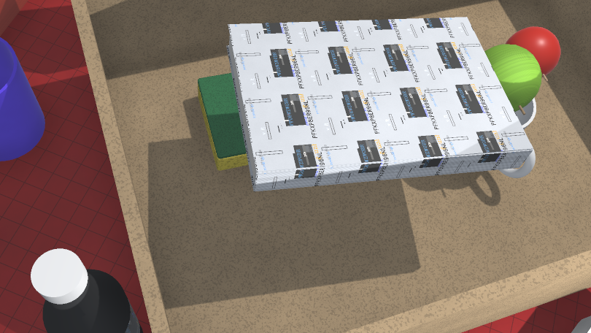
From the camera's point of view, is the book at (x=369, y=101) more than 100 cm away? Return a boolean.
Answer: False
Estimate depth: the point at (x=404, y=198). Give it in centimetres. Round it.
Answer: 67
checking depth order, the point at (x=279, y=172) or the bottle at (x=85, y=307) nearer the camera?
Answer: bottle at (x=85, y=307)
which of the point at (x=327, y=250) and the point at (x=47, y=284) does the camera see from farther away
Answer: point at (x=327, y=250)
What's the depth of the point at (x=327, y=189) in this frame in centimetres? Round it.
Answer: 66
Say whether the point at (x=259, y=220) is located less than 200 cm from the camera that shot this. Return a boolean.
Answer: True
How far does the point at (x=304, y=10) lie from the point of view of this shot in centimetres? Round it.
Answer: 71
